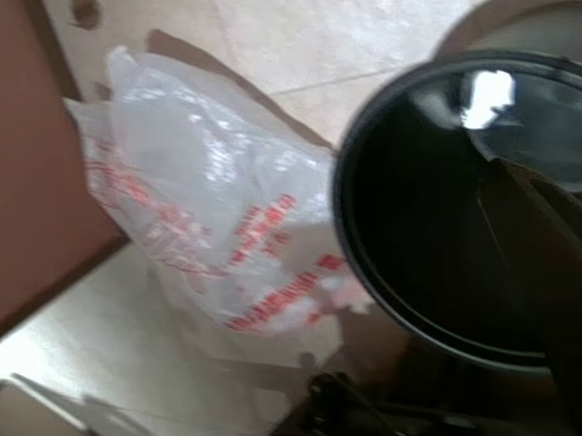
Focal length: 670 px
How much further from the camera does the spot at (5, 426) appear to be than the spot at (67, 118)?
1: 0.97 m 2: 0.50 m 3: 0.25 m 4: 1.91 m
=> 2: 0.50 m
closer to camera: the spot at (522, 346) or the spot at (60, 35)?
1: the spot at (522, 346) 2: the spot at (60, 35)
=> 1: the spot at (522, 346)
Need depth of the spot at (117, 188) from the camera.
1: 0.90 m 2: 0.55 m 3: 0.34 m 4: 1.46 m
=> 1: 0.90 m
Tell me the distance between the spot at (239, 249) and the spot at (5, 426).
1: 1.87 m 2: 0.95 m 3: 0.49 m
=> 2: 0.95 m
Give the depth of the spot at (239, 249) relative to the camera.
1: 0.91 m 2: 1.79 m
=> 1: 0.91 m
